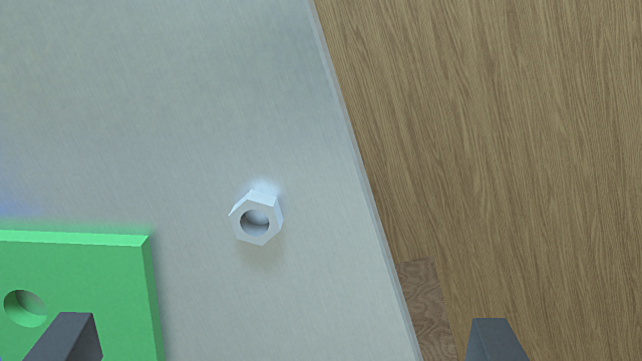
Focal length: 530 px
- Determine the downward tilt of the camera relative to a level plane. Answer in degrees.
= 67
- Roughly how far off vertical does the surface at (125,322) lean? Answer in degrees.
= 90
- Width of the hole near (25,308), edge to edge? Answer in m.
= 0.03
